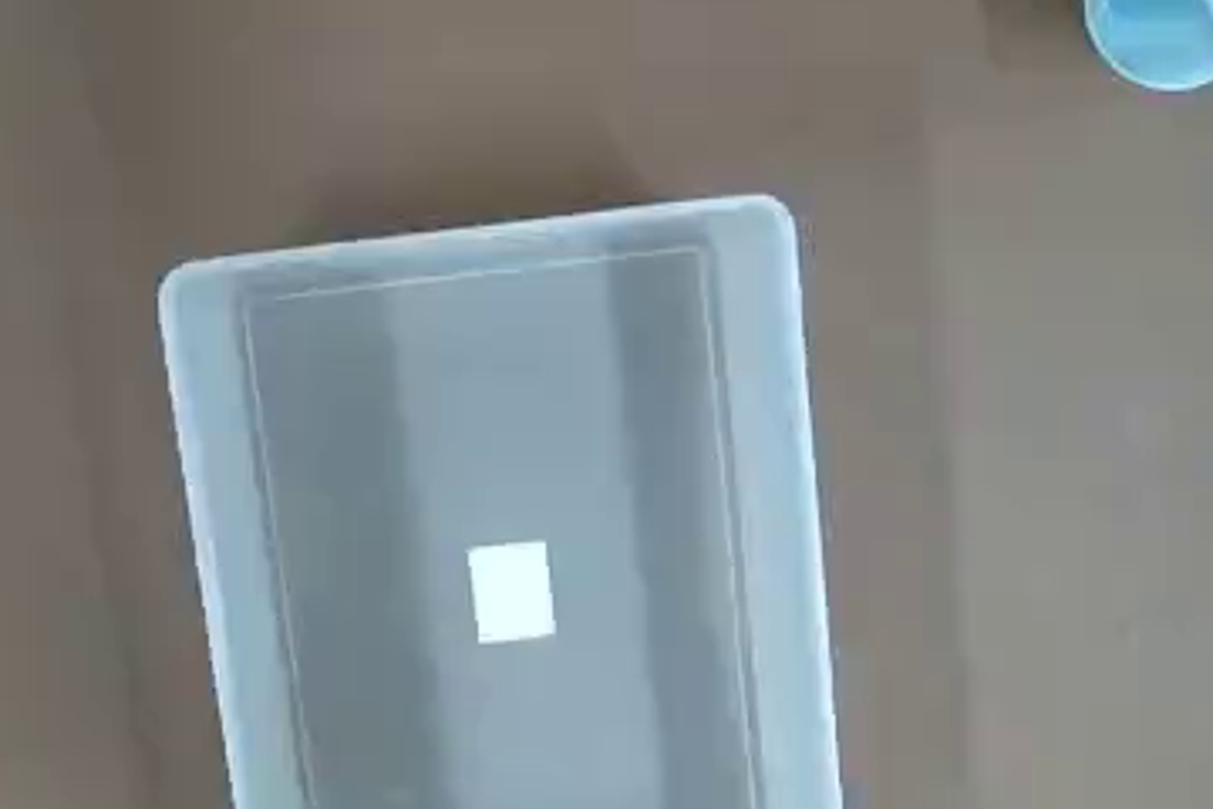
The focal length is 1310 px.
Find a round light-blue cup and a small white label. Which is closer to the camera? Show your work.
Round light-blue cup: pixel (1160, 25), depth ≈ 52.3 cm
Small white label: pixel (510, 574), depth ≈ 60.2 cm
Depths: 52.3 < 60.2
Closer to the camera: round light-blue cup
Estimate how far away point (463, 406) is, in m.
0.592
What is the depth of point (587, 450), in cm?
59.4
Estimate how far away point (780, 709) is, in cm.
57.3
